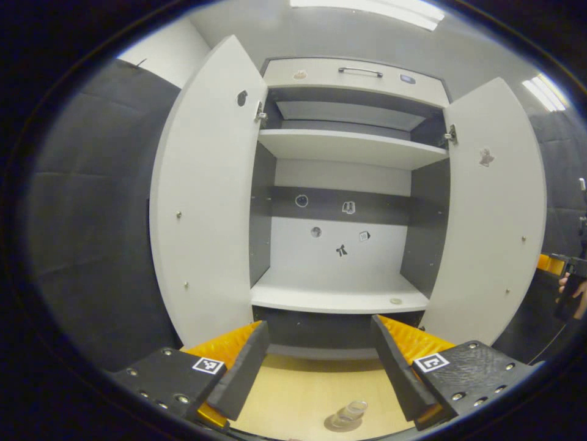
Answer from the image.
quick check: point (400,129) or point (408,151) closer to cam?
The nearer one is point (408,151).

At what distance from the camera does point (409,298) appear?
Estimated at 43.6 cm.

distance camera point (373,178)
The depth is 63.9 cm.

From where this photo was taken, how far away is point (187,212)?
Point (187,212) sits about 22.1 cm away.

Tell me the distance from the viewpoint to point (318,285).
About 56.8 cm.

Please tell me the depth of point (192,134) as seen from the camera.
About 19.8 cm.

